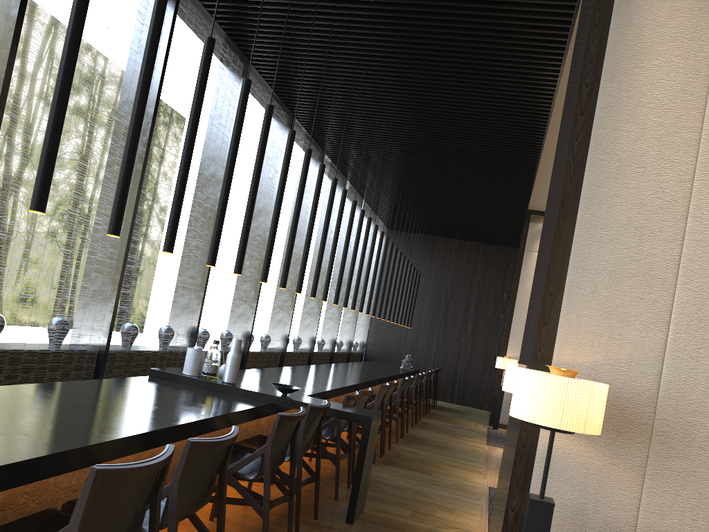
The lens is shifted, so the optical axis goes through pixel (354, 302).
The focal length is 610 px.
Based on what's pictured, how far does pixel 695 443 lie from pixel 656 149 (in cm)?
136

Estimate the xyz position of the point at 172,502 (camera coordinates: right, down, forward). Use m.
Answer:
(-0.69, 0.76, 2.32)

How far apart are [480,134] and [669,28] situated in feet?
15.1

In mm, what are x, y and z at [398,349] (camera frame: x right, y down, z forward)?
(1080, 1158, 15058)

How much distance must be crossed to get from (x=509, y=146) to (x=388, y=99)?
5.84 feet

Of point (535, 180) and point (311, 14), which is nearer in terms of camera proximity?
point (311, 14)

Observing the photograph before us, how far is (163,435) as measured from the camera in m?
3.01

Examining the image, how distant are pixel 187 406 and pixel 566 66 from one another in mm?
4710

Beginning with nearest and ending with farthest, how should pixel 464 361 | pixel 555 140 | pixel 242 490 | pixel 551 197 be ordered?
pixel 242 490, pixel 551 197, pixel 555 140, pixel 464 361

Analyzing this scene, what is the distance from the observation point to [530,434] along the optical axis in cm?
290

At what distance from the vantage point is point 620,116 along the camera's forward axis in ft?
9.61

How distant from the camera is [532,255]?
11.6 metres

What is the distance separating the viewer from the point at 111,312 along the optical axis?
500 cm

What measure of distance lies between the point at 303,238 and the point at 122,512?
765 centimetres

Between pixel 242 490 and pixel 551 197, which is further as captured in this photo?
pixel 551 197

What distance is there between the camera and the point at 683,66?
9.47 feet

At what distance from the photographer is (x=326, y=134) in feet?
28.1

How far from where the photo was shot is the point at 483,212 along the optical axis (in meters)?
11.6

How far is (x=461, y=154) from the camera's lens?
27.3 ft

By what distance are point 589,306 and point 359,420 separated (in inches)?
77.6

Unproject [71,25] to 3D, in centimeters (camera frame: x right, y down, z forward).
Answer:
(-115, -112, 248)

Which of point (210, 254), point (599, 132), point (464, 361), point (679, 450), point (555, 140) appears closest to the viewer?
point (679, 450)

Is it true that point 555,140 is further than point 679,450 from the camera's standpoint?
Yes
